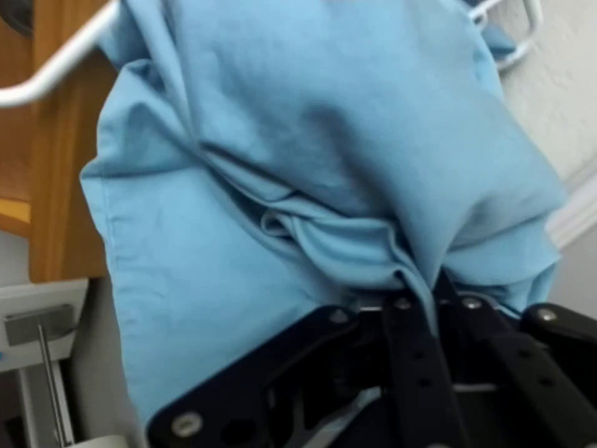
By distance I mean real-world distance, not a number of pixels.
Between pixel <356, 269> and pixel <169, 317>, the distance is 2.2in.
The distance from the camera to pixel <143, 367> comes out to 5.1in.
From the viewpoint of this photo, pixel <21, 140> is 11.1in away.
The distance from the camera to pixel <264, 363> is 4.0in.
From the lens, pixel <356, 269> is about 4.9in away.
